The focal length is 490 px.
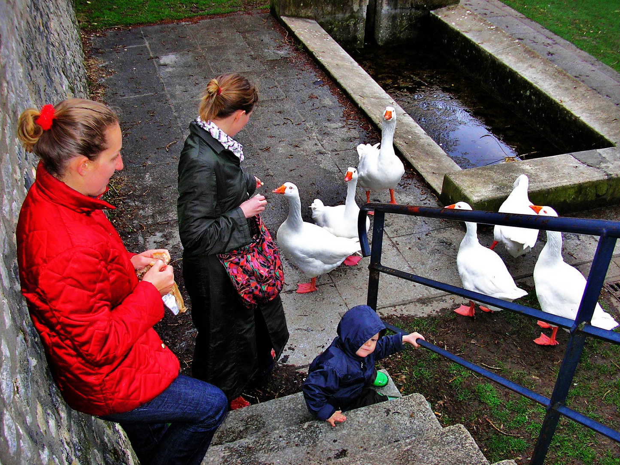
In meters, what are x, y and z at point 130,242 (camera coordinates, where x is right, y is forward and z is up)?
(-1.77, 4.80, -0.10)

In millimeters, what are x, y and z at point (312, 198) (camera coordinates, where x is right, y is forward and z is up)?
(32, 5535, 389)

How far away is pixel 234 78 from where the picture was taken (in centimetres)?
248

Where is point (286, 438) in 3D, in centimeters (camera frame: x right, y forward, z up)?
(-13, 260, -110)

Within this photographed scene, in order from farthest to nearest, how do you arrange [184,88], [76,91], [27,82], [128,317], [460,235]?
1. [184,88]
2. [76,91]
3. [460,235]
4. [27,82]
5. [128,317]

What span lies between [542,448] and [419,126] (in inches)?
211

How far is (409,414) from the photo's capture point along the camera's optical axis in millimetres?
2715

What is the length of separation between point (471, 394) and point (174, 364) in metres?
2.38

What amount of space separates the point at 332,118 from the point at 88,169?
17.8 feet

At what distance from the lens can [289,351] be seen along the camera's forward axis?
12.5ft

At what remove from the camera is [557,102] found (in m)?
6.84

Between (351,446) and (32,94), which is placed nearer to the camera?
(351,446)

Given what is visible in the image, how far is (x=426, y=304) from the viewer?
4.32 meters

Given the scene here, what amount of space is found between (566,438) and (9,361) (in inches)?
130

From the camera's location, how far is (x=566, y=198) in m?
5.26

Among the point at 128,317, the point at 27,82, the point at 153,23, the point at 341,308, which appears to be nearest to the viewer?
the point at 128,317

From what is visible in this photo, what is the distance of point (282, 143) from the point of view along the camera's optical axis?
253 inches

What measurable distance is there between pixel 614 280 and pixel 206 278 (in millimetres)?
3889

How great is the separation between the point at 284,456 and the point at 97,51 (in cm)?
815

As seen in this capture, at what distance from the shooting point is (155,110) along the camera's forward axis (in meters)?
6.94

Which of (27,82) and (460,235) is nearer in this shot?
(27,82)

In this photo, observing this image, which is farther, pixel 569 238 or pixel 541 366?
pixel 569 238

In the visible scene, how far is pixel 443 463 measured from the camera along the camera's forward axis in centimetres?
230
